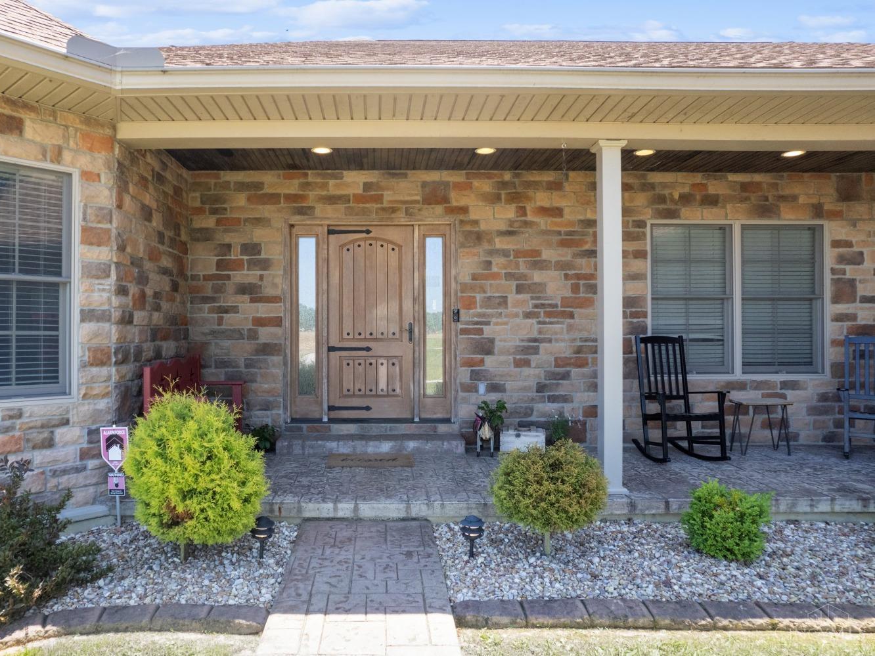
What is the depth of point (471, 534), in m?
3.476
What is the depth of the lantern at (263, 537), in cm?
358.0
